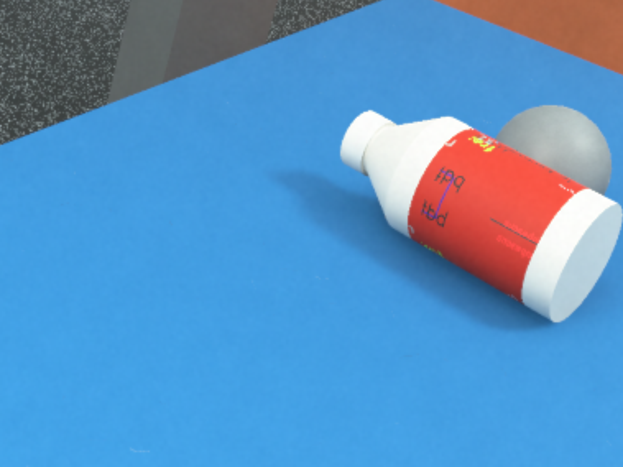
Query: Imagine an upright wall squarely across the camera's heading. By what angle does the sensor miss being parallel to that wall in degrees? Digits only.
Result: 24
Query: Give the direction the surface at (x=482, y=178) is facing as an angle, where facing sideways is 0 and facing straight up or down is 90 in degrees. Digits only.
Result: 43
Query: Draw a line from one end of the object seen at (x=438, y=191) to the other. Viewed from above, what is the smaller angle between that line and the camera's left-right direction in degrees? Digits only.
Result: 38
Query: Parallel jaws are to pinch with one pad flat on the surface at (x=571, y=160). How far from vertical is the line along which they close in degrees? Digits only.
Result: 61
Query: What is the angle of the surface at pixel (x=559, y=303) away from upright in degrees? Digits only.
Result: 0
